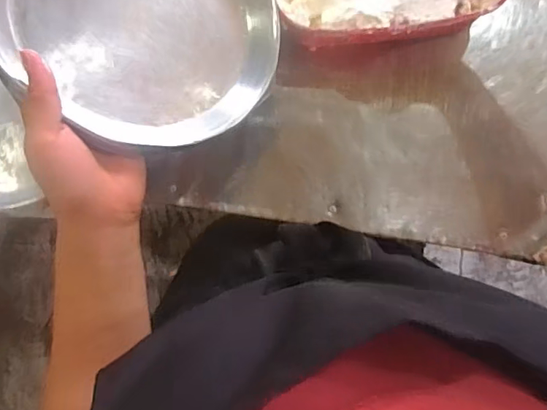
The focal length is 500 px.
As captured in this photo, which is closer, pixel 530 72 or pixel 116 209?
pixel 116 209

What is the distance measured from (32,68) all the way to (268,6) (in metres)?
0.177

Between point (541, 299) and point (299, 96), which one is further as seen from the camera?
point (541, 299)

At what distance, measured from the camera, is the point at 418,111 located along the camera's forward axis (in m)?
0.458

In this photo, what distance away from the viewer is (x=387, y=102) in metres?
0.460

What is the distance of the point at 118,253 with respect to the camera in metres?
0.315

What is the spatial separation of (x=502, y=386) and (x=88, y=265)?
0.229m

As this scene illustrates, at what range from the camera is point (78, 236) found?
303mm

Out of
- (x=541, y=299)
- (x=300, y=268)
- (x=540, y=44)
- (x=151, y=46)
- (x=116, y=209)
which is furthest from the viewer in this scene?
(x=541, y=299)

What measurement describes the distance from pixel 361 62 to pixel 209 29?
0.531 ft

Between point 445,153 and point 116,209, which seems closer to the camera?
point 116,209

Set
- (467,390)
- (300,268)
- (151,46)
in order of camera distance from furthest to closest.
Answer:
(300,268)
(151,46)
(467,390)

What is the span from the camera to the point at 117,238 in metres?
0.313

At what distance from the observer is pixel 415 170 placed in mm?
459

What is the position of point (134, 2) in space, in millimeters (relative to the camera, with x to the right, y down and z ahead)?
(-102, -148, 349)

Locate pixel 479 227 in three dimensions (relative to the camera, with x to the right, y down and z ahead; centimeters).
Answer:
(17.8, 1.7, 45.4)

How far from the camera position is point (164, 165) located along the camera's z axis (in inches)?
18.22

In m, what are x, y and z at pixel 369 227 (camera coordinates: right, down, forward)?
(0.085, 0.017, 0.459)

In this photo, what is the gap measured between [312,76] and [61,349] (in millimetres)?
304

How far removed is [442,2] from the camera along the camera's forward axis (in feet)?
1.306

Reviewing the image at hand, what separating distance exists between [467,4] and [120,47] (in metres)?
0.276

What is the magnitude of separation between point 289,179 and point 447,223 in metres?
0.143

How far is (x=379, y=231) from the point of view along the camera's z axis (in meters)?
0.460
